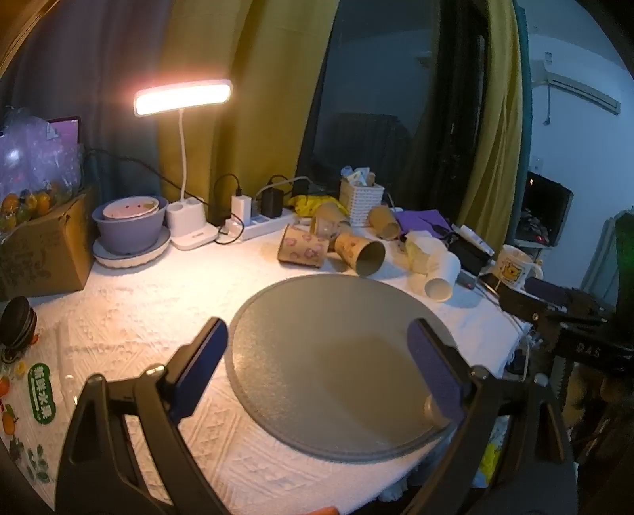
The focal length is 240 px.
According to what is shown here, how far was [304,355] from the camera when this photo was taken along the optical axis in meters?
0.267

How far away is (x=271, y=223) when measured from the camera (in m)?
0.559

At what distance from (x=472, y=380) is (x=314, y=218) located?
19.17 inches

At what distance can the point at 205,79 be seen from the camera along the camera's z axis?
1.107 feet

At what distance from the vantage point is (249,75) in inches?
15.53

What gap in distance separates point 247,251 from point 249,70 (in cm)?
39.3

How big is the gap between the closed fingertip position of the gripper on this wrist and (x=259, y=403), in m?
0.142

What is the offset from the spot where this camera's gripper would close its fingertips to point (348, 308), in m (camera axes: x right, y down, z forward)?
(0.052, 0.045, 0.224)

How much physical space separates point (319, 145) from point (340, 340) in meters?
0.575

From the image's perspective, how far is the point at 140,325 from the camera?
0.811 feet

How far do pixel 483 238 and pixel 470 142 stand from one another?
491 millimetres

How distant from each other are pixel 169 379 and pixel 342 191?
66.5 cm

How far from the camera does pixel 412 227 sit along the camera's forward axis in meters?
0.635

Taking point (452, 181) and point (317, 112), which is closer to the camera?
point (317, 112)

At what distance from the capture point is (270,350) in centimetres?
26.7

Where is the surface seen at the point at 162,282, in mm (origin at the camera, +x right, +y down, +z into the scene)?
(-246, 43, 335)

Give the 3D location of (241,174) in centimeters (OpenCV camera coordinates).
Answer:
(-16.9, -19.0, 52.6)

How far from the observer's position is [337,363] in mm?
261

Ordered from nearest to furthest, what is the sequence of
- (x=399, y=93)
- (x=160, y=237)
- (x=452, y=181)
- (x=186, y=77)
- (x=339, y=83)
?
(x=186, y=77)
(x=160, y=237)
(x=339, y=83)
(x=399, y=93)
(x=452, y=181)

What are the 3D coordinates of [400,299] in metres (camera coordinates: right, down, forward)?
(0.144, 0.074, 0.386)

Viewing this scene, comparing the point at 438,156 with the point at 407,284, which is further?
the point at 438,156

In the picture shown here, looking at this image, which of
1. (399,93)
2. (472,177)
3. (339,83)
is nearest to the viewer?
(339,83)

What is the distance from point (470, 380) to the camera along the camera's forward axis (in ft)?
0.206

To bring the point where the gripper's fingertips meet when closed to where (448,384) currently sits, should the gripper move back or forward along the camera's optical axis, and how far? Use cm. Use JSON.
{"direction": "back", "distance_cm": 6.2}

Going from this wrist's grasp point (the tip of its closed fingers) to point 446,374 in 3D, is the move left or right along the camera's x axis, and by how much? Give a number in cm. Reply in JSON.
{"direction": "right", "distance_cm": 4.8}

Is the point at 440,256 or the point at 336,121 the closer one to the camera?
the point at 440,256

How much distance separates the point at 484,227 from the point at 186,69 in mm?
1321
